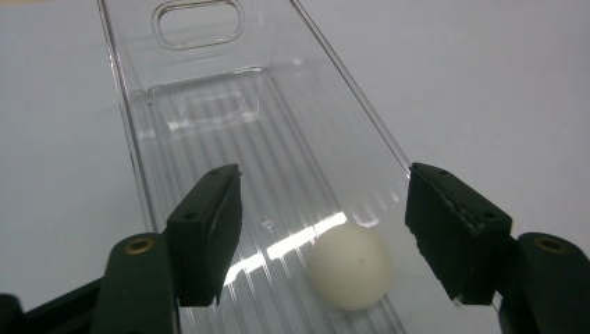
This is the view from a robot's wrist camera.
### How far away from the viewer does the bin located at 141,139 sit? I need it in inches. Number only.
7.7

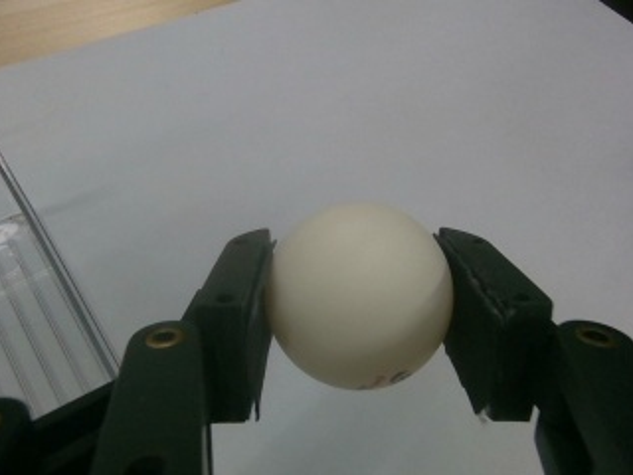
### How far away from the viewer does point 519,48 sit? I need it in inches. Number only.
15.6

